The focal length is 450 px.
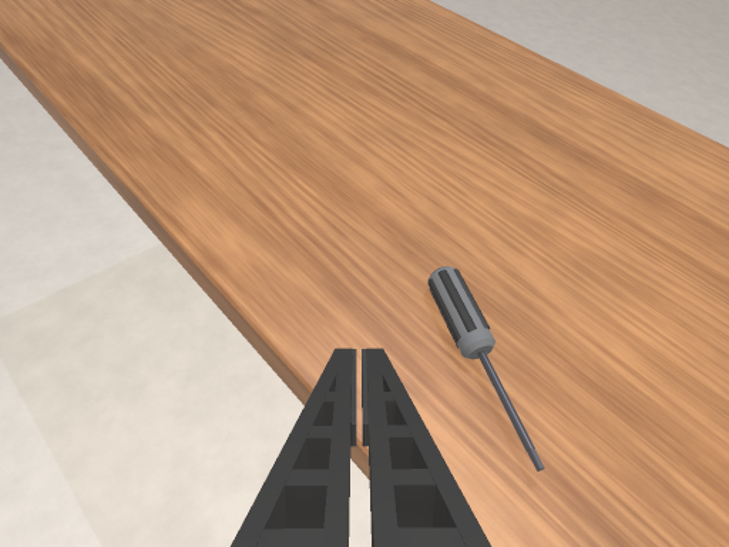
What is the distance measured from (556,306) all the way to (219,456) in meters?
0.769

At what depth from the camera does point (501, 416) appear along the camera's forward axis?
9.90 inches

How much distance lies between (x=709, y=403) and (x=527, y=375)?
0.368 feet

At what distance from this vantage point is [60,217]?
1205 mm

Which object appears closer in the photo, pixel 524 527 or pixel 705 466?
pixel 524 527

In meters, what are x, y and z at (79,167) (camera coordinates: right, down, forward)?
(-0.841, -0.313, 1.336)

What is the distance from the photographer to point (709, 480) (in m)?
0.242

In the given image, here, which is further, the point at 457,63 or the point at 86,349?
the point at 86,349

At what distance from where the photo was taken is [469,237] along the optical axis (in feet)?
1.118

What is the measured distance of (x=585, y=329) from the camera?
29.8 centimetres

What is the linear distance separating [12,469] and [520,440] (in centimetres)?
95.3

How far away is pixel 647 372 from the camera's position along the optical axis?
0.282m

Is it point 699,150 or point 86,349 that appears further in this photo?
point 86,349

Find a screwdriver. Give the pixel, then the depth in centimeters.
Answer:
(473, 338), 25.8 centimeters

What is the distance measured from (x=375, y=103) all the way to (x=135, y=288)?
34.54 inches

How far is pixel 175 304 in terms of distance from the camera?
1076 mm

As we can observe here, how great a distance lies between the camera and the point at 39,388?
2.992 ft

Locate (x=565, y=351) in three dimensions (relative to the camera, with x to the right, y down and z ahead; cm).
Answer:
(12.7, 4.9, 28.5)
